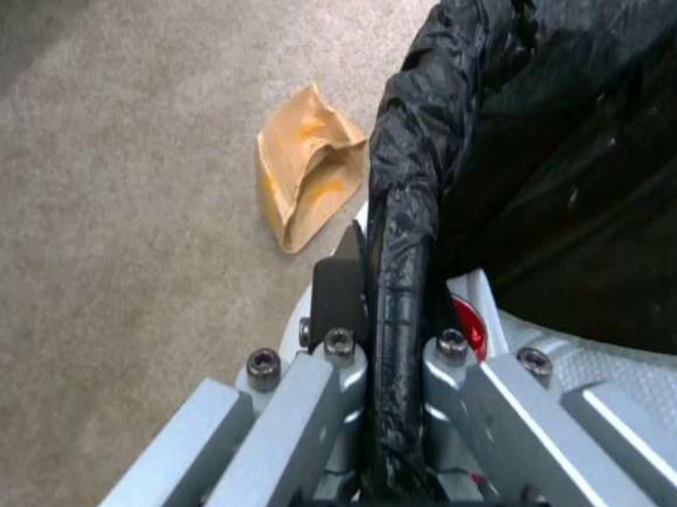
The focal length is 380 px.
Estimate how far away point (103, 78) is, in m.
0.562
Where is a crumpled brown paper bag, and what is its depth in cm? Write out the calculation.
Location: (305, 175)
Edges: (260, 130), (340, 208)
Span in the image = sqrt((340 - 260)^2 + (208 - 130)^2) = 112 px
Actual span ≈ 13.9 cm
Distance from the camera = focal length * actual span / span in the image = 380 * 13.9 / 112 = 47.2 cm
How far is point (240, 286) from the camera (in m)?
0.468
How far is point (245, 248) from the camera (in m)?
0.489
